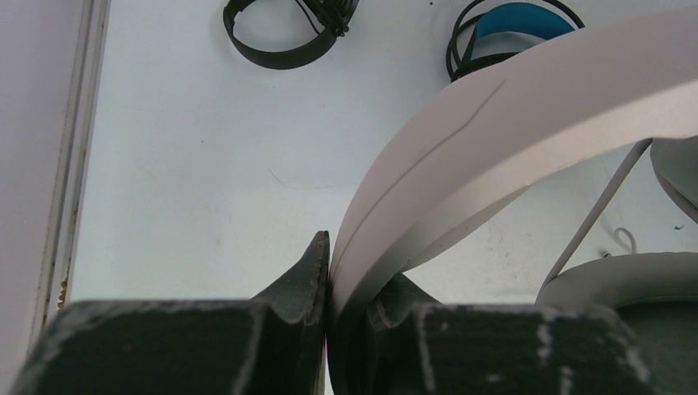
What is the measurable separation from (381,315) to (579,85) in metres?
0.056

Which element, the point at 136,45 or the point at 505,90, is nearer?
the point at 505,90

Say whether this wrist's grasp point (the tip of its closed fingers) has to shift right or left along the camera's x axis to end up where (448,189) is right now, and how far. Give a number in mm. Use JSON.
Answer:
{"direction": "right", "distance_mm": 21}

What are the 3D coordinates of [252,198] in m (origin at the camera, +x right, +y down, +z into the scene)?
(-0.122, 0.000, 0.436)

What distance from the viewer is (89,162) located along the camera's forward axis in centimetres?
44.3

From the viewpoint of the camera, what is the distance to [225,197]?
436 millimetres

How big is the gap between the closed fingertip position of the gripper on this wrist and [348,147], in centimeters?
31.0

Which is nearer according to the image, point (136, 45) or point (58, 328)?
point (58, 328)

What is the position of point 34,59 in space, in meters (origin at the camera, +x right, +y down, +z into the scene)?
(-0.404, -0.177, 0.448)

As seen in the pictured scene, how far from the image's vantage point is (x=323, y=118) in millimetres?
456

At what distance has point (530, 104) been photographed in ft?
0.220

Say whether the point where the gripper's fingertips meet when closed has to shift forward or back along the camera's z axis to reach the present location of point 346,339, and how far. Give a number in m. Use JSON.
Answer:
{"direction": "back", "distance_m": 0.060}

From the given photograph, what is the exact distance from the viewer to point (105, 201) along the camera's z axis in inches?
17.08

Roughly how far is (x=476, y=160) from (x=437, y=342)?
0.044 m

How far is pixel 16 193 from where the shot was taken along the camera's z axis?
42.4cm

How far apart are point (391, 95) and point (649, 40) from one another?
0.413m

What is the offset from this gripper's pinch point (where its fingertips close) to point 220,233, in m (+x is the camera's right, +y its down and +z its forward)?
(-0.157, 0.025, 0.279)

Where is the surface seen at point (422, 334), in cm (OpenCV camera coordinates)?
(0.7, 1.3, 3.4)

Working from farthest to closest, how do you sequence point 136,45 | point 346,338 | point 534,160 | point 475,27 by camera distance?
1. point 136,45
2. point 475,27
3. point 346,338
4. point 534,160

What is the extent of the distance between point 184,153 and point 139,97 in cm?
10.1

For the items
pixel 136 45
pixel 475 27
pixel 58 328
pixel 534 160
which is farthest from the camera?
pixel 136 45

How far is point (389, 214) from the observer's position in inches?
3.17

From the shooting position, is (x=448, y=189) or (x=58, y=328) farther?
(x=448, y=189)

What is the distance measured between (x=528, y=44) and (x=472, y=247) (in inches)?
11.39

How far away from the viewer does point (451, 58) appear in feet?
1.518

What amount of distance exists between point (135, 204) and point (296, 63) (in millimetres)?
263

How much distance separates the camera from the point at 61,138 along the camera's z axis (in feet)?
1.575
